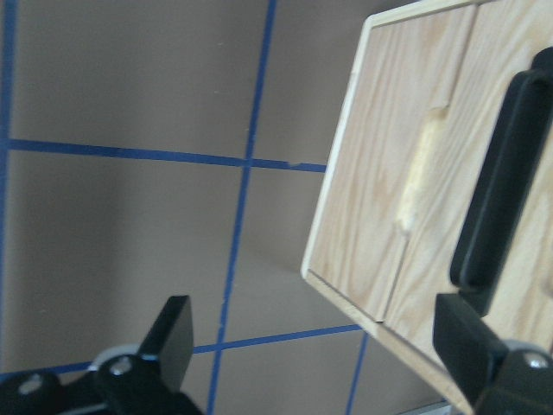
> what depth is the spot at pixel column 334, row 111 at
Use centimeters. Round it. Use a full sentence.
The range from the camera to the spot at pixel column 334, row 111 is 51 centimeters.
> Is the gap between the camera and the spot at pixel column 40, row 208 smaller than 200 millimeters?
No
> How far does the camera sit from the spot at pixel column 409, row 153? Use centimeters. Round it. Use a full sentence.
The camera is separated from the spot at pixel column 409, row 153 by 40 centimeters.
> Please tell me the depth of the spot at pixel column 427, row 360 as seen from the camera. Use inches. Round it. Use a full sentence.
The z-distance from the camera to the spot at pixel column 427, row 360 is 14 inches.
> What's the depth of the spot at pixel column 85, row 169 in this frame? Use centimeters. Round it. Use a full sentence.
The spot at pixel column 85, row 169 lies at roughly 40 centimeters from the camera.
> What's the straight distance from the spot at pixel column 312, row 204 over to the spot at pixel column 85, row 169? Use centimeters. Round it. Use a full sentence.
The distance separating the spot at pixel column 312, row 204 and the spot at pixel column 85, row 169 is roughly 27 centimeters.
